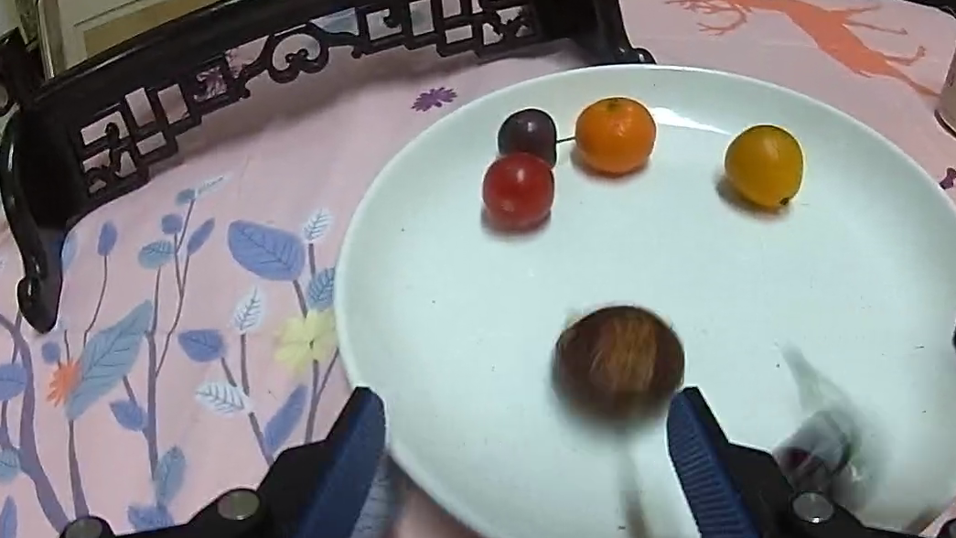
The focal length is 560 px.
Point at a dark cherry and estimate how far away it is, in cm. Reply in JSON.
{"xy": [531, 131], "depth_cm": 24.4}
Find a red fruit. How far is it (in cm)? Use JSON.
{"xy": [520, 180], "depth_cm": 22.3}
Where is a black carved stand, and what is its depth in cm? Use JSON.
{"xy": [89, 134], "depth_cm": 24.9}
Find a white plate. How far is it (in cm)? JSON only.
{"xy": [449, 312], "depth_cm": 20.7}
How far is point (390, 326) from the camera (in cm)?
18.6
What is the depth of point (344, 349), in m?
0.162
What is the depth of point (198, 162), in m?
0.290
